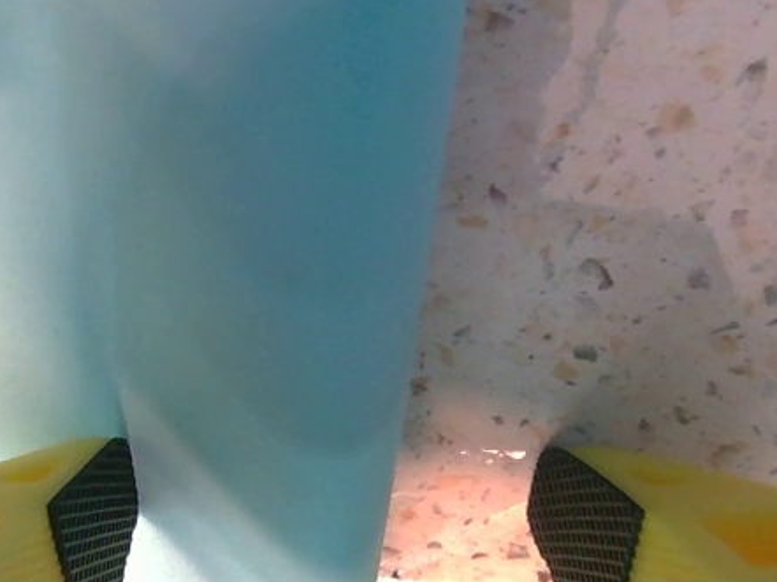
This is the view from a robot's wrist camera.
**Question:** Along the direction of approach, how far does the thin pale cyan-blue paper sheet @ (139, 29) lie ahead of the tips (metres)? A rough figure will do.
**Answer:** 0.01

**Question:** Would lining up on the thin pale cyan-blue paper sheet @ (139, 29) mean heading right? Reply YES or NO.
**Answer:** NO

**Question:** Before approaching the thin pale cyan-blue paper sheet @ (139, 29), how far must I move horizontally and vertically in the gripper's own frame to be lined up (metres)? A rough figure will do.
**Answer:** left: 0.02; up: 0.06

